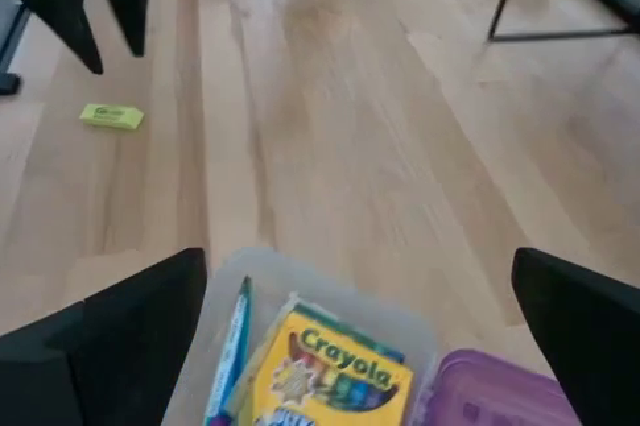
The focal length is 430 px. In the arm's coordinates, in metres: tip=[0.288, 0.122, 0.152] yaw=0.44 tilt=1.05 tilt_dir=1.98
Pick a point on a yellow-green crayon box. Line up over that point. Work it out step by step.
Yellow-green crayon box: pixel (316, 373)
Spot straight below the gripper: (328, 392)
Error right in the image ≈ -0.006 m
Error up in the image ≈ 0.008 m
Image right, in the arm's axes = (cos(yaw), sin(yaw)) = (cos(0.44), sin(0.44)) = (0.905, 0.426)
Image up, in the arm's axes = (-sin(yaw), cos(yaw)) = (-0.426, 0.905)
Move = error right · image right + error up · image up = -0.006 · (0.905, 0.426) + 0.008 · (-0.426, 0.905) = (-0.009, 0.005) m
Goal = tip + move = (0.288, 0.122) + (-0.009, 0.005) = (0.279, 0.127) m
Distance to move = √((-0.009)² + 0.005²) = 0.010 m
Lined up already (within 0.02 m)? 0.010 < 0.02, so yes
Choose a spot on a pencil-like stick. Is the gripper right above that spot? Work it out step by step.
Pencil-like stick: pixel (230, 348)
Spot straight below the gripper: (328, 392)
Error right in the image ≈ -0.054 m
Error up in the image ≈ 0.030 m
Image right, in the arm's axes = (cos(yaw), sin(yaw)) = (cos(0.44), sin(0.44)) = (0.905, 0.426)
Image up, in the arm's axes = (-sin(yaw), cos(yaw)) = (-0.426, 0.905)
Move = error right · image right + error up · image up = -0.054 · (0.905, 0.426) + 0.030 · (-0.426, 0.905) = (-0.062, 0.004) m
Goal = tip + move = (0.288, 0.122) + (-0.062, 0.004) = (0.226, 0.126) m
Distance to move = √((-0.062)² + 0.004²) = 0.062 m
Lined up (within 0.02 m)? 0.062 ≥ 0.02, so no
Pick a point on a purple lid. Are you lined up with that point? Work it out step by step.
Purple lid: pixel (500, 393)
Spot straight below the gripper: (328, 392)
Error right in the image ≈ 0.096 m
Error up in the image ≈ 0.008 m
Image right, in the arm's axes = (cos(yaw), sin(yaw)) = (cos(0.44), sin(0.44)) = (0.905, 0.426)
Image up, in the arm's axes = (-sin(yaw), cos(yaw)) = (-0.426, 0.905)
Move = error right · image right + error up · image up = 0.096 · (0.905, 0.426) + 0.008 · (-0.426, 0.905) = (0.083, 0.048) m
Goal = tip + move = (0.288, 0.122) + (0.083, 0.048) = (0.371, 0.170) m
Distance to move = √(0.083² + 0.048²) = 0.096 m
Lined up (within 0.02 m)? 0.096 ≥ 0.02, so no
